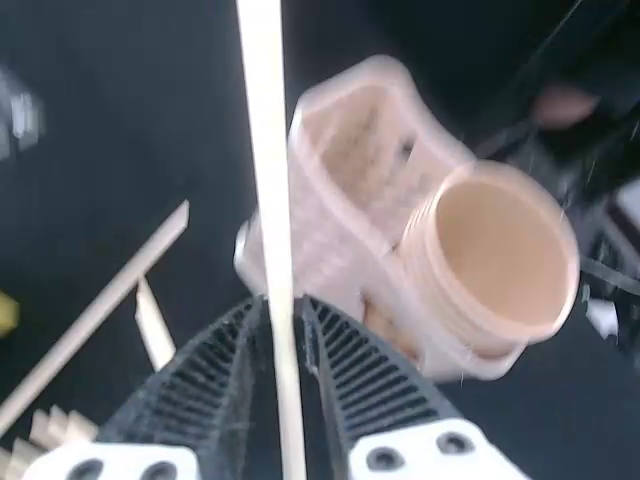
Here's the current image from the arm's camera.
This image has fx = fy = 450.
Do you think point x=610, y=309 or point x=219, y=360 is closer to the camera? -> Point x=219, y=360.
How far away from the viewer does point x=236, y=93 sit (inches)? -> 14.9 inches.
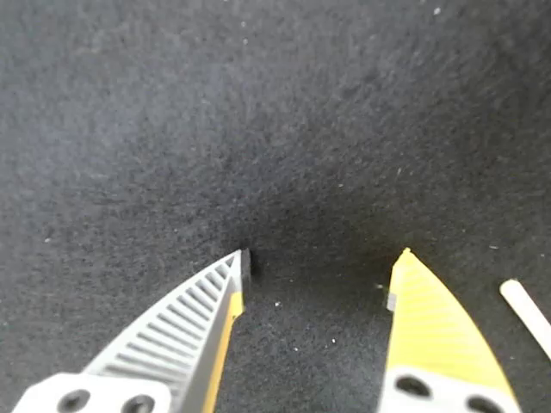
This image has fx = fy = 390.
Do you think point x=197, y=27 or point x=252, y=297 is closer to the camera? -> Point x=197, y=27.
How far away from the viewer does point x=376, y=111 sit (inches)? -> 3.0 inches.
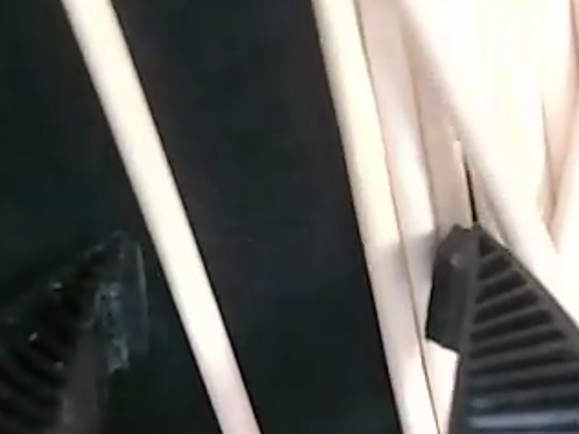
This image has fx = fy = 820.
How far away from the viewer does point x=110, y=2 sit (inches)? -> 4.5 inches.
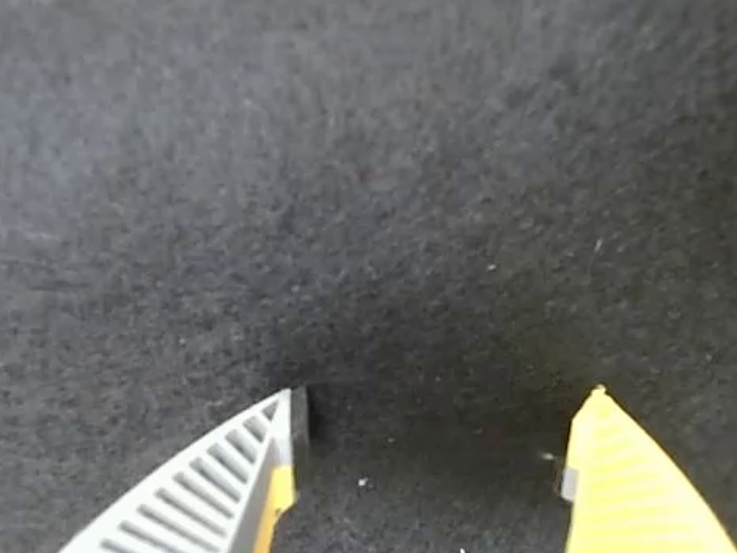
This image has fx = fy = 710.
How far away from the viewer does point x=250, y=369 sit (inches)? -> 3.5 inches.
